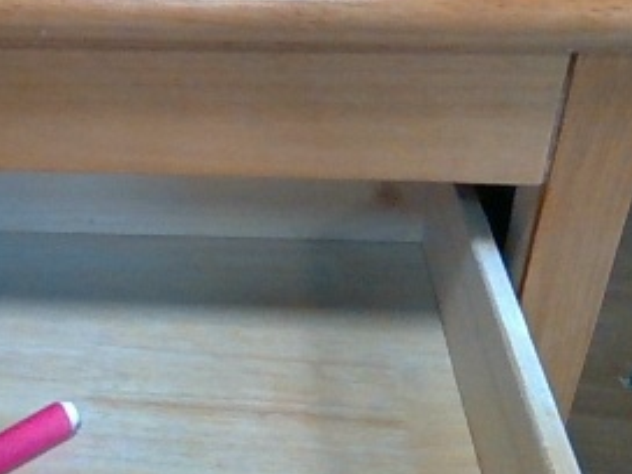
1. What's the as-the-crow-flies distance from the pink marker @ (1,442) to the spot at (386,284), in inches? Round it. Return JSON.
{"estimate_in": 9}
2. What's the camera depth reading for the pink marker @ (1,442), in inches? Round it. Return JSON.
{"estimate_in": 15}
3. Work out how far the spot at (386,284) is from the camera's viewpoint. In inches, please. Round it. Return JSON.
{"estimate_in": 21}
4. Of the spot at (352,382) and the spot at (523,458), which sits deeper in the scene? Return JSON.
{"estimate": "spot at (352,382)"}
